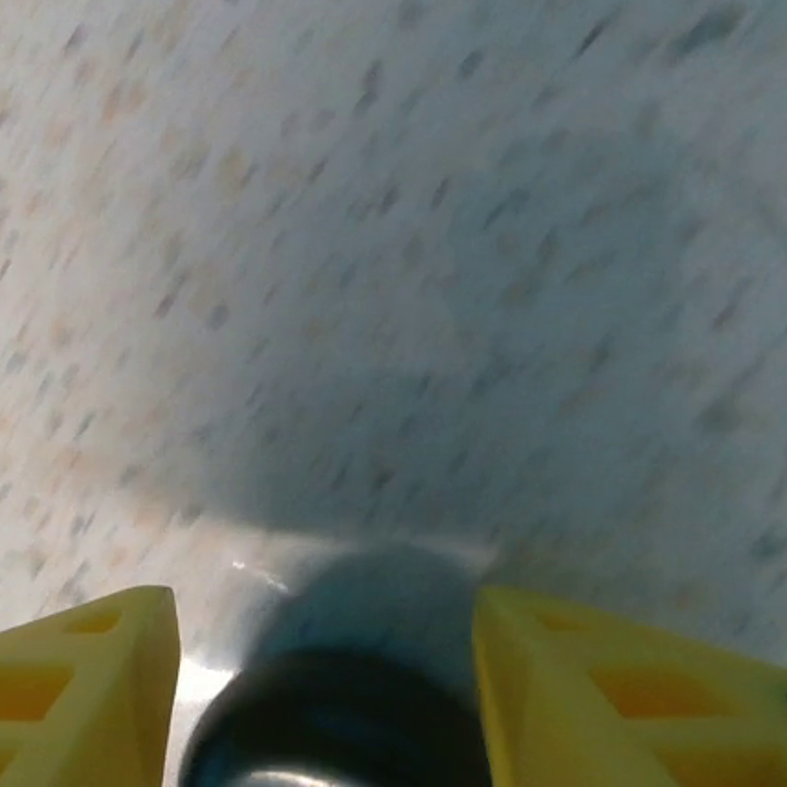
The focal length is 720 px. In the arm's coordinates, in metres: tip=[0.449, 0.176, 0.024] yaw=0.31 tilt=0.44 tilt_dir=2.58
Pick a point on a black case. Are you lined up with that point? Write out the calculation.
Black case: pixel (338, 714)
Spot straight below the gripper: (346, 583)
Offset right in the image ≈ 0.001 m
Offset up in the image ≈ -0.012 m
Image right, in the arm's axes = (cos(yaw), sin(yaw)) = (cos(0.31), sin(0.31)) = (0.952, 0.305)
Image up, in the arm's axes = (-sin(yaw), cos(yaw)) = (-0.305, 0.952)
Move = offset right · image right + offset up · image up = 0.001 · (0.952, 0.305) + (-0.012) · (-0.305, 0.952) = (0.005, -0.011) m
Target = tip + move = (0.449, 0.176) + (0.005, -0.011) = (0.454, 0.165) m
Length of the move = √(0.005² + (-0.011)²) = 0.012 m
Lined up (within 0.02 m)? 0.012 < 0.02, so yes
